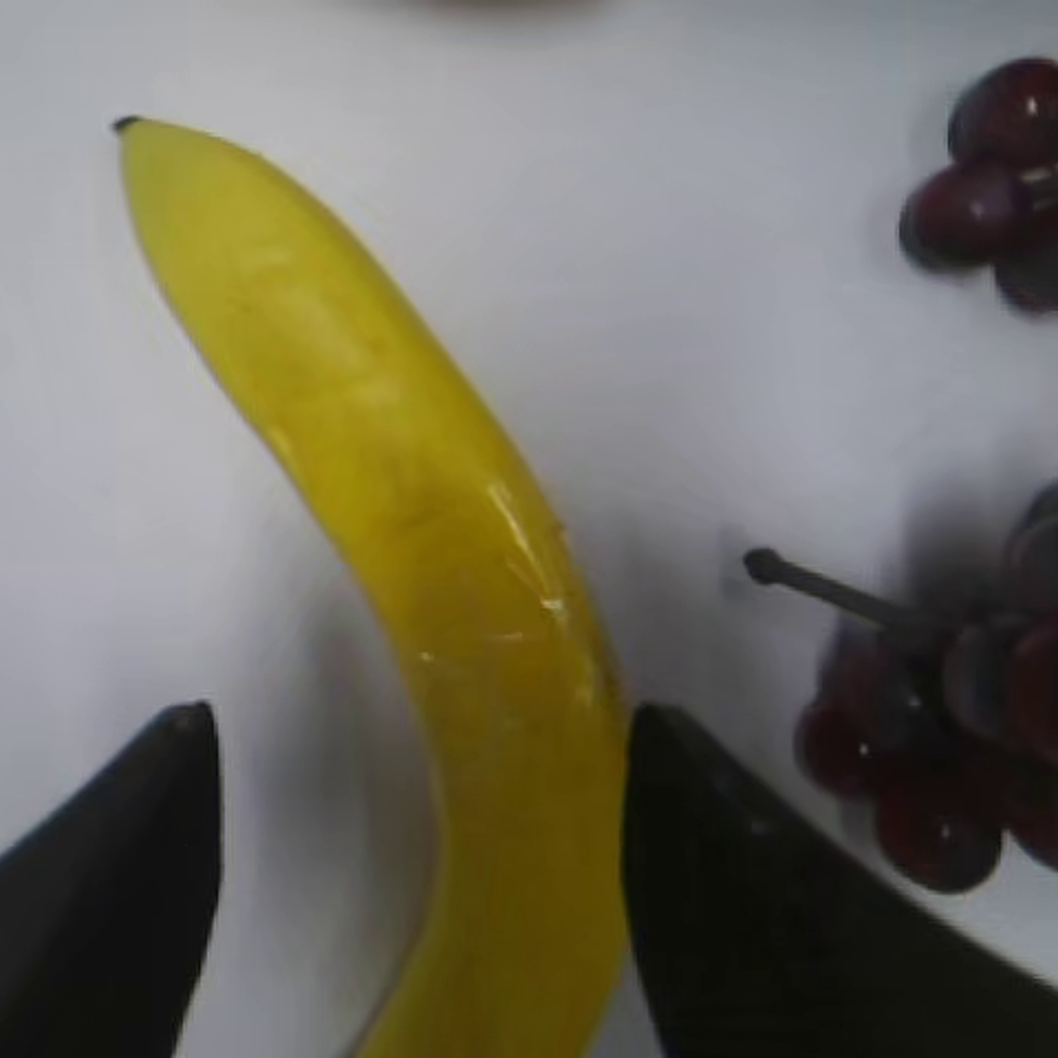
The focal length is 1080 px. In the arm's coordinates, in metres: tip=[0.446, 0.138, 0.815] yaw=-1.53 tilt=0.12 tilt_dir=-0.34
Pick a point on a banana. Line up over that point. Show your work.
Banana: pixel (400, 508)
Going straight down, the gripper lands at: (417, 723)
Error right in the image ≈ -0.002 m
Error up in the image ≈ 0.027 m
Image right, in the arm's axes = (cos(yaw), sin(yaw)) = (cos(-1.53), sin(-1.53)) = (0.041, -0.999)
Image up, in the arm's axes = (-sin(yaw), cos(yaw)) = (0.999, 0.041)
Move = error right · image right + error up · image up = -0.002 · (0.041, -0.999) + 0.027 · (0.999, 0.041) = (0.027, 0.003) m
Target = tip + move = (0.446, 0.138) + (0.027, 0.003) = (0.473, 0.141) m
Distance to move = √(0.027² + 0.003²) = 0.027 m
Lined up before the move (within 0.02 m)? 0.027 ≥ 0.02, so no
